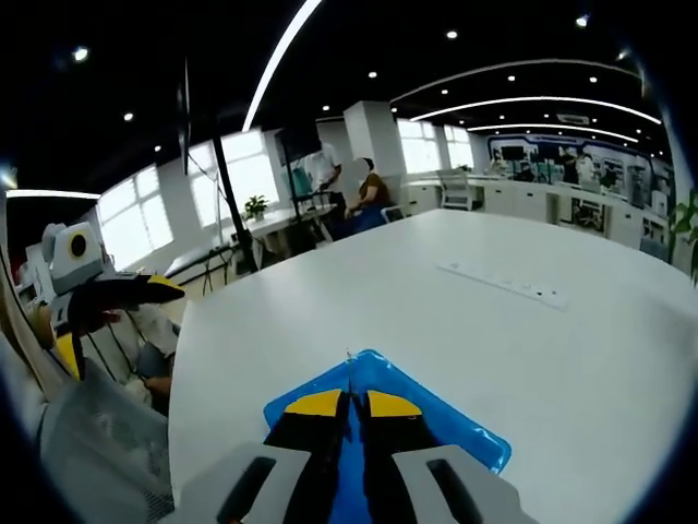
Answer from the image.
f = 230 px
**Identify the one closer to the camera: point (501, 345) or point (171, 193).**
Point (501, 345).

**Identify the one closer to the camera: point (228, 377) or point (450, 145).**
Point (228, 377).

**Identify the one closer to the camera: point (380, 112) or point (458, 140).**
Point (380, 112).

**Looking at this photo, what's the depth of point (445, 123), in m?**
4.99 m.

